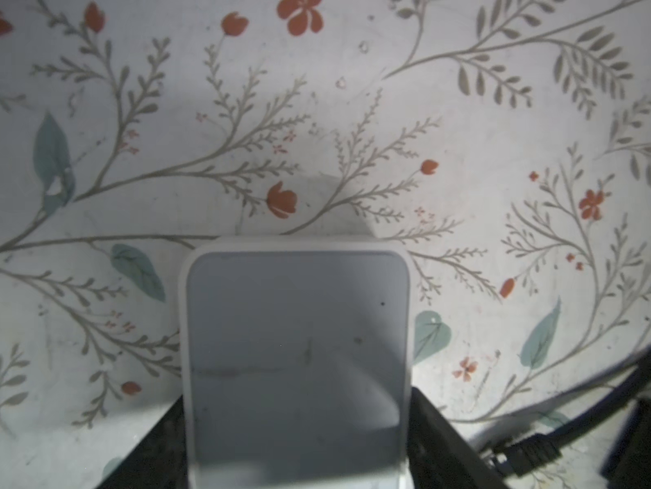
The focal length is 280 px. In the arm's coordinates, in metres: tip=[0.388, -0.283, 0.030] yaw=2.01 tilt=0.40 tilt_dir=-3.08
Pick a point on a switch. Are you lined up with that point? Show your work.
Switch: pixel (297, 340)
Going straight down, the gripper lands at: (298, 405)
Error right in the picture ~ -0.002 m
Error up in the picture ~ 0.028 m
Picture right, in the arm's axes = (cos(yaw), sin(yaw)) = (cos(2.01), sin(2.01)) = (-0.425, 0.905)
Picture up, in the arm's axes = (-sin(yaw), cos(yaw)) = (-0.905, -0.425)
Move = error right * picture right + error up * picture up = -0.002 * (-0.425, 0.905) + 0.028 * (-0.905, -0.425) = (-0.024, -0.014) m
New position = tip + move = (0.388, -0.283) + (-0.024, -0.014) = (0.364, -0.297) m
Distance to move = sqrt((-0.024)**2 + (-0.014)**2) = 0.028 m
Lined up (within 0.02 m)? 0.028 >= 0.02, so no
